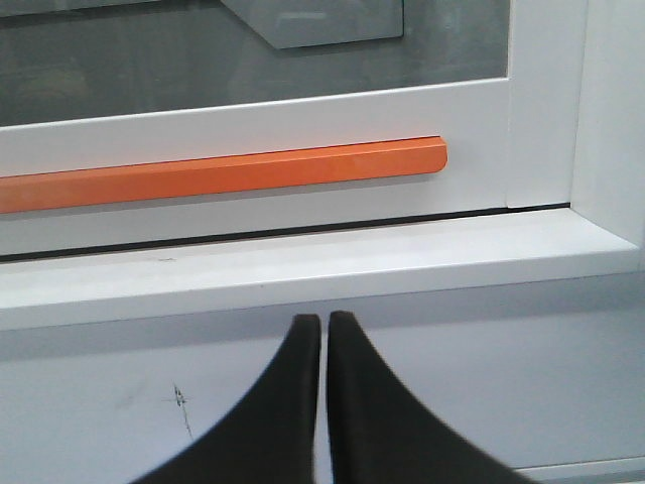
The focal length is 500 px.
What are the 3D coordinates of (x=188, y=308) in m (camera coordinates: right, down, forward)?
(-0.100, 0.059, 0.365)

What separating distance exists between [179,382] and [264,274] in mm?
119

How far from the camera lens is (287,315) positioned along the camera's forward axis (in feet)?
1.252

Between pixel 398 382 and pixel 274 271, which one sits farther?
pixel 274 271

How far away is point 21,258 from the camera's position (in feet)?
1.356

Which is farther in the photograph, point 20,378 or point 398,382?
point 20,378

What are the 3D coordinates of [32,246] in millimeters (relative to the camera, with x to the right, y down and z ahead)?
(-238, 15, 408)

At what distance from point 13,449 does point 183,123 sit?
0.307 meters

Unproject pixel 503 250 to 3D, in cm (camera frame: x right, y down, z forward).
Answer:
(13.1, 1.7, 36.8)

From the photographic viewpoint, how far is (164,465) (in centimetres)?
6.0

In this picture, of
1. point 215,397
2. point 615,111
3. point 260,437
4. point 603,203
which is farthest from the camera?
point 215,397

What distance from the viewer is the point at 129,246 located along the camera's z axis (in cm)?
41.3

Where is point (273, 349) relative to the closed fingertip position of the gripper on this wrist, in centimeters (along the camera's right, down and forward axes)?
(-4.1, 6.6, 27.4)

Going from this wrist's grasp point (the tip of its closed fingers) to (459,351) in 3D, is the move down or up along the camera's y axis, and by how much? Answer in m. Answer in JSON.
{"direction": "down", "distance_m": 0.069}

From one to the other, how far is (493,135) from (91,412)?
1.273 ft

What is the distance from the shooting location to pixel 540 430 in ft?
1.400

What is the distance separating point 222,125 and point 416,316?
8.22 inches

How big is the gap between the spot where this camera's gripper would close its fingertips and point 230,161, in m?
0.277

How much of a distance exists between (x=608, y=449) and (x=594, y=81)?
31.1 cm

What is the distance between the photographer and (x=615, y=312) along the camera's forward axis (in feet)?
1.278

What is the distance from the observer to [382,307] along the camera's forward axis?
1.256 ft

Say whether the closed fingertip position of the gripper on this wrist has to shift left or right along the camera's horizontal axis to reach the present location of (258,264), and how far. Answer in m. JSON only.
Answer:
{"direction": "left", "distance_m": 0.051}

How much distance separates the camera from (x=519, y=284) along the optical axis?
37.5cm

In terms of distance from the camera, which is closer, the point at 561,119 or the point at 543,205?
the point at 561,119

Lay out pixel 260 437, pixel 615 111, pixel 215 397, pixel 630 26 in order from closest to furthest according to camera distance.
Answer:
pixel 260 437 → pixel 630 26 → pixel 615 111 → pixel 215 397

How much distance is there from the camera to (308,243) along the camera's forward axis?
397 mm

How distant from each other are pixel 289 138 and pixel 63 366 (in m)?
0.250
